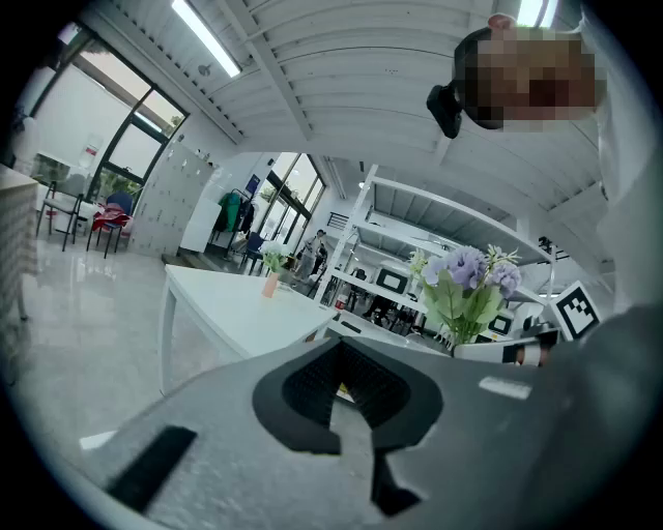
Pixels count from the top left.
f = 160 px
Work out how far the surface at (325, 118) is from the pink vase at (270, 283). 243.3 cm
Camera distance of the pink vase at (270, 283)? 75.6 cm
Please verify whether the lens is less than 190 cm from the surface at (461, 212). Yes
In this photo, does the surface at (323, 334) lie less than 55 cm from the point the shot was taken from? No
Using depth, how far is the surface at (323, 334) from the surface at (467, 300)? 104.7 cm
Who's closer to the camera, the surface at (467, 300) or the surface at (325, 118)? The surface at (467, 300)
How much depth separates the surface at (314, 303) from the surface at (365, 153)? 88.4 cm
